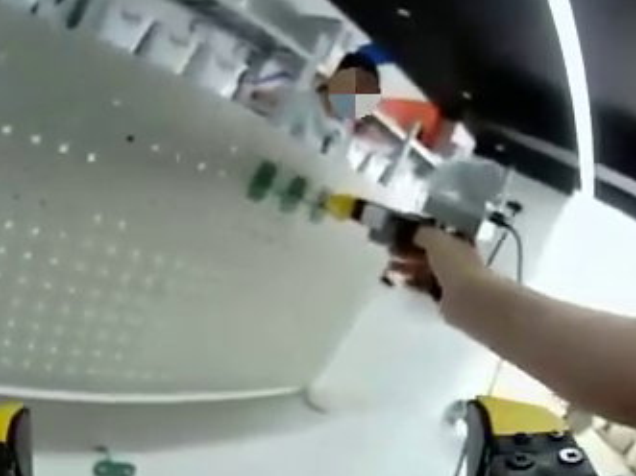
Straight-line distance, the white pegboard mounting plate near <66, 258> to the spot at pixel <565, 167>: 570.8 centimeters.
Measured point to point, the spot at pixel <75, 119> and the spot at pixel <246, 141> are 17.0 centimeters apart.
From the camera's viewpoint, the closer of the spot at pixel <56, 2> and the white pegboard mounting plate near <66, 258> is the white pegboard mounting plate near <66, 258>.
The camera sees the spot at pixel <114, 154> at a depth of 30.7 centimeters.
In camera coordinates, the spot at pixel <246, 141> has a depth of 39.2 centimeters.
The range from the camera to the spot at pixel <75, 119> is 27.2 centimeters.
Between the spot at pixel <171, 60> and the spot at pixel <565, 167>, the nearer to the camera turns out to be the spot at pixel <171, 60>.
